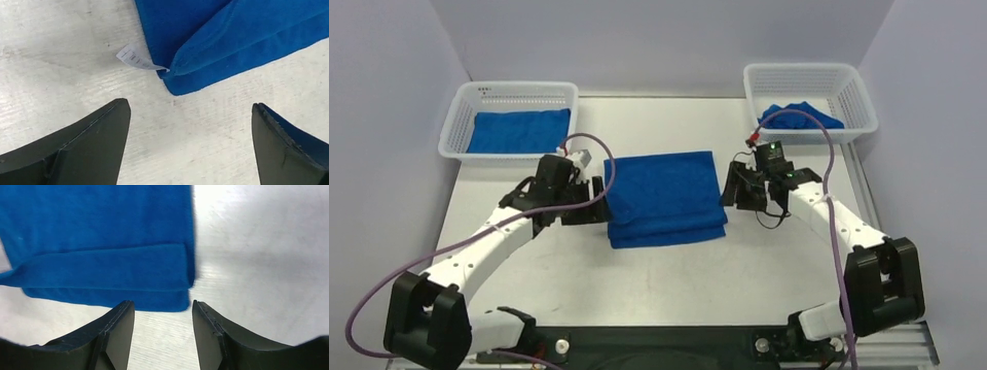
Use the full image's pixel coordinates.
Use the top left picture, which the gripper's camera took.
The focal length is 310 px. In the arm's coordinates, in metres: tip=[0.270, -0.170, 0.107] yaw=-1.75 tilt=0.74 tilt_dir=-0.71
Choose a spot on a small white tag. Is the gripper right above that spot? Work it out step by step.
Small white tag: at (133, 56)
Going straight down, the gripper lands at: (142, 65)
Offset right in the image ≈ -0.007 m
Offset up in the image ≈ 0.008 m
Image right, in the arm's axes = (cos(yaw), sin(yaw)) = (cos(-1.75), sin(-1.75)) = (-0.178, -0.984)
Image up, in the arm's axes = (-sin(yaw), cos(yaw)) = (0.984, -0.178)
Move = offset right × image right + offset up × image up = -0.007 × (-0.178, -0.984) + 0.008 × (0.984, -0.178) = (0.009, 0.005) m
New position = tip + move = (0.270, -0.170) + (0.009, 0.005) = (0.279, -0.165) m
Length of the move = √(0.009² + 0.005²) = 0.010 m
Lined up (within 0.02 m)? 0.010 < 0.02, so yes
